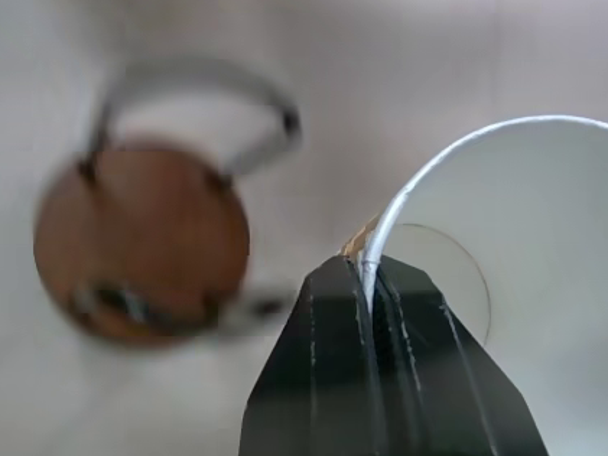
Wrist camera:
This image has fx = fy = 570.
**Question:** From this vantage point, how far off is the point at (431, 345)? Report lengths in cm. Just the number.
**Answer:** 7

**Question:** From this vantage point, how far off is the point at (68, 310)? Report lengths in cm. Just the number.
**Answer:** 26

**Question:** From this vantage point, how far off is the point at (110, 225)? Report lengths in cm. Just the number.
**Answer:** 27

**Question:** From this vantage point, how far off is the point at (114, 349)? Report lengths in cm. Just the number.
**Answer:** 27

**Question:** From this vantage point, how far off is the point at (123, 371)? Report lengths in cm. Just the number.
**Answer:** 27

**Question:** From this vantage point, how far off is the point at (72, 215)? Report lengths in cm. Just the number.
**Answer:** 26

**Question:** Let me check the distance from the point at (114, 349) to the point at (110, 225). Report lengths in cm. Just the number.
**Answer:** 6

